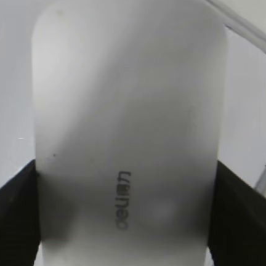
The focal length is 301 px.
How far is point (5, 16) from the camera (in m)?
0.319
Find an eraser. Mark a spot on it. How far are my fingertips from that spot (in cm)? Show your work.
Where the fingertips would meet: pixel (122, 178), depth ≈ 12.1 cm
Eraser: pixel (127, 114), depth ≈ 9.8 cm
Forward = object depth − fingertip depth = 9.8 − 12.1 = -2.3 cm
Right of the fingertips ≈ 0.2 cm
Down from the fingertips ≈ -2.6 cm
Distance = √(forward² + right² + down²) = √((-2.3)² + 0.2² + (-2.6)²) = 3.5 cm
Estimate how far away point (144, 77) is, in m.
0.095
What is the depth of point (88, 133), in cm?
9.9
